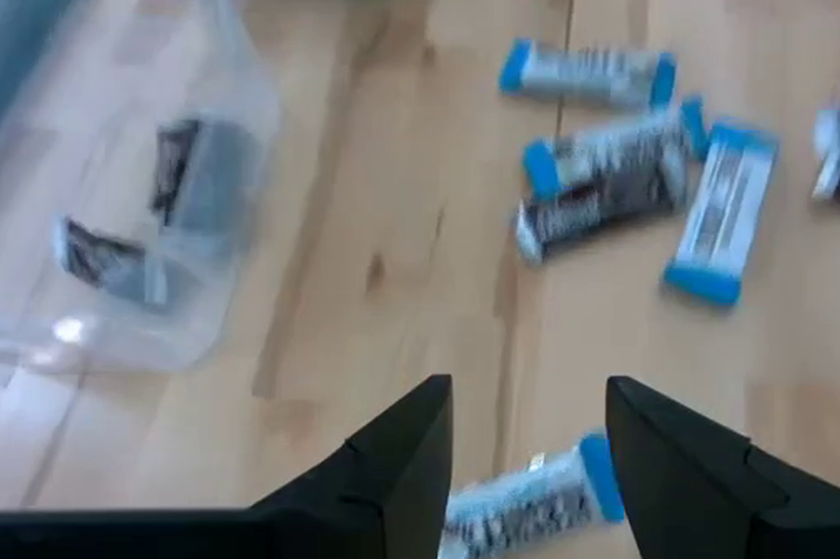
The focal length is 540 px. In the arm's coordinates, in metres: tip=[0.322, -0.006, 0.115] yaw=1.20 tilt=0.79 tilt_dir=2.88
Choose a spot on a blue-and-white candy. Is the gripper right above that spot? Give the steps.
Blue-and-white candy: pixel (526, 498)
Going straight down, the gripper lands at: (543, 475)
Offset right in the picture ≈ -0.006 m
Offset up in the picture ≈ -0.009 m
Picture right, in the arm's axes = (cos(yaw), sin(yaw)) = (cos(1.20), sin(1.20)) = (0.362, 0.932)
Picture up, in the arm's axes = (-sin(yaw), cos(yaw)) = (-0.932, 0.362)
Move = offset right × picture right + offset up × picture up = -0.006 × (0.362, 0.932) + (-0.009) × (-0.932, 0.362) = (0.006, -0.009) m
Goal = tip + move = (0.322, -0.006) + (0.006, -0.009) = (0.328, -0.015) m
Distance to move = √(0.006² + (-0.009)²) = 0.011 m
Lined up (within 0.02 m)? 0.011 < 0.02, so yes
